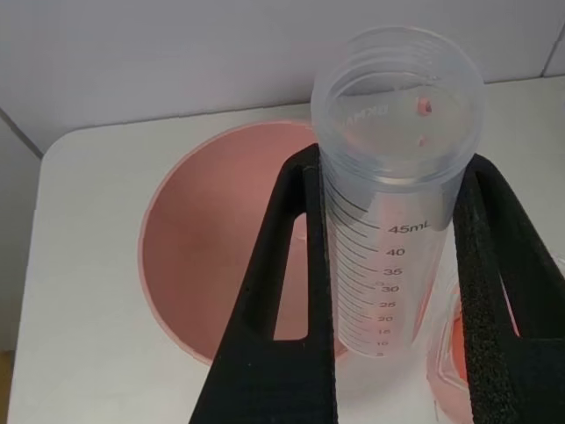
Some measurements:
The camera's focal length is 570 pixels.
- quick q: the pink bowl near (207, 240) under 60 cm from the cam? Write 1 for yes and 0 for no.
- 1
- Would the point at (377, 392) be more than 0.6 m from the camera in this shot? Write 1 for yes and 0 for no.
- 0
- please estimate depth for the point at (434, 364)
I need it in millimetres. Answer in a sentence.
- Relative to the camera, the point at (434, 364) sits at a depth of 343 mm.
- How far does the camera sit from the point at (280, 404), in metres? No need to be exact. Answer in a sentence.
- The estimated depth of the point at (280, 404) from the camera is 0.07 m.
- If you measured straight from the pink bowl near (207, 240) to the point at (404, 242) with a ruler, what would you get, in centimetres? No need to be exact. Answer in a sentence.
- The distance of the pink bowl near (207, 240) from the point at (404, 242) is about 26 cm.
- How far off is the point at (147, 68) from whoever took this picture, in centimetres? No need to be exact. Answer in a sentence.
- Measured from the camera, the point at (147, 68) is 38 cm away.
